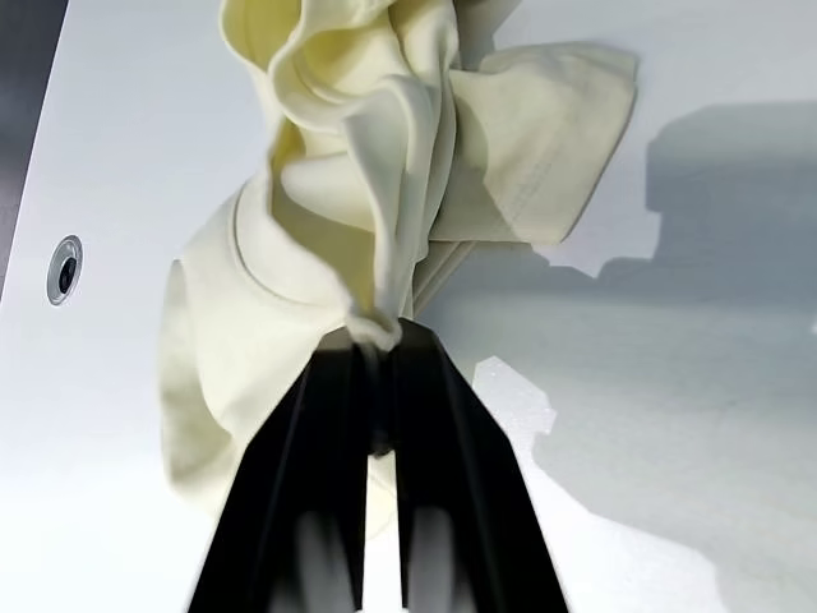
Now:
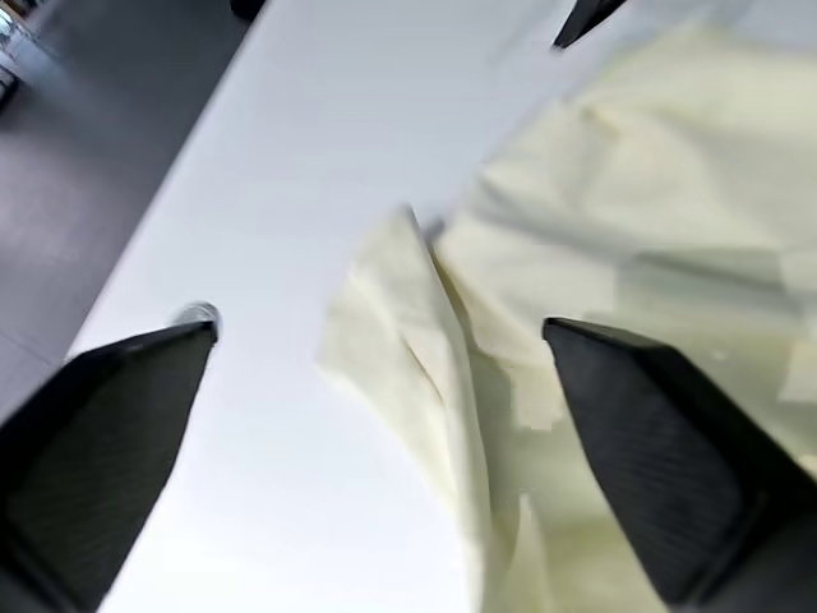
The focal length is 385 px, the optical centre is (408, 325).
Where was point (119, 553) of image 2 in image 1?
on the gripper
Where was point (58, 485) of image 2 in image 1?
on the gripper
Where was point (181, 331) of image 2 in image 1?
on the gripper
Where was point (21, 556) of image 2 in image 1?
on the gripper
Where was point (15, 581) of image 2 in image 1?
on the gripper
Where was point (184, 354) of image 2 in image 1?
on the gripper
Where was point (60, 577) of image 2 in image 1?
on the gripper
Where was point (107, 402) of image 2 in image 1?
on the gripper
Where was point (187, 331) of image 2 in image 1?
on the gripper
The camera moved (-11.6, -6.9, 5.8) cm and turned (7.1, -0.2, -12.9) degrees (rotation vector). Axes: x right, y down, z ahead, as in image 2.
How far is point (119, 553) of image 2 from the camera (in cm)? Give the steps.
Match in image 1: it moves with the camera, so can't triangulate
Depth ≈ 6.4 cm
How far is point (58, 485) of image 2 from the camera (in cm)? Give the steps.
Match in image 1: it moves with the camera, so can't triangulate
Depth ≈ 5.2 cm
